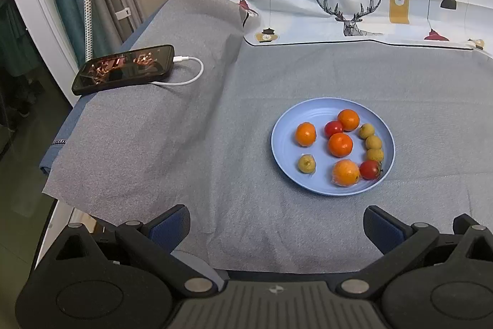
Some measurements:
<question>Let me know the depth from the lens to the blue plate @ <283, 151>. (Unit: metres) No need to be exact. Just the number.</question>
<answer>0.41</answer>
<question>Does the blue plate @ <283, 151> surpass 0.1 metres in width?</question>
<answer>Yes</answer>
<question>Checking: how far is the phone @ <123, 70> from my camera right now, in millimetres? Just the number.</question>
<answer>319</answer>
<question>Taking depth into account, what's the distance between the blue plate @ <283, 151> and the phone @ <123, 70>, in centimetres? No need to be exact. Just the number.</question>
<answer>27</answer>
